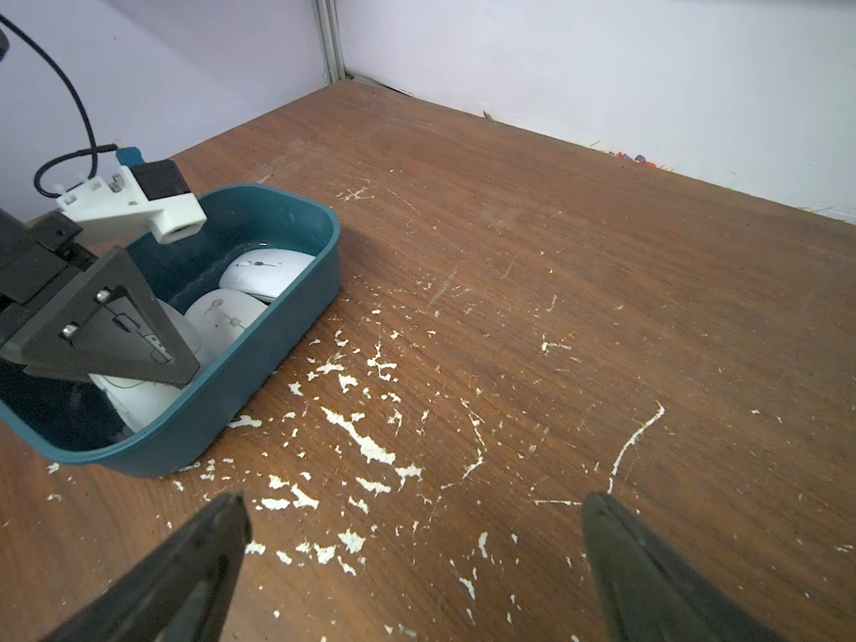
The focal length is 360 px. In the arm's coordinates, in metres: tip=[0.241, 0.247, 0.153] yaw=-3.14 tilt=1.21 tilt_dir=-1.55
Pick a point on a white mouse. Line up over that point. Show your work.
White mouse: at (264, 270)
Where the gripper would land: (418, 601)
Error right in the picture ≈ -0.137 m
Error up in the picture ≈ 0.223 m
Picture right, in the arm's axes = (cos(yaw), sin(yaw)) = (cos(-3.14), sin(-3.14)) = (-1.000, -0.002)
Picture up, in the arm's axes = (-sin(yaw), cos(yaw)) = (0.002, -1.000)
Move = error right × picture right + error up × picture up = -0.137 × (-1.000, -0.002) + 0.223 × (0.002, -1.000) = (0.137, -0.223) m
Target = tip + move = (0.241, 0.247) + (0.137, -0.223) = (0.378, 0.024) m
Length of the move = √(0.137² + (-0.223)²) = 0.262 m
Lined up before the move (within 0.02 m)? 0.262 ≥ 0.02, so no
